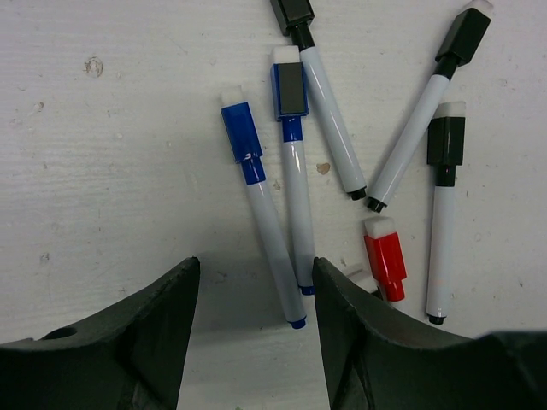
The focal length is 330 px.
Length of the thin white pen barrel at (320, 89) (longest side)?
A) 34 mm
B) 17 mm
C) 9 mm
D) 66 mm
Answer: D) 66 mm
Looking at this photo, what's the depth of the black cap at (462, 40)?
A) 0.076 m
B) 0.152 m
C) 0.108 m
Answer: B) 0.152 m
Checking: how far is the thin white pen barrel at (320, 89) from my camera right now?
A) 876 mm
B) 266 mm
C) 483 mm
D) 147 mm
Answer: D) 147 mm
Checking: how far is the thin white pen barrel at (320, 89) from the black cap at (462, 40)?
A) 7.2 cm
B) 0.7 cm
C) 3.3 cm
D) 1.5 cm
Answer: A) 7.2 cm
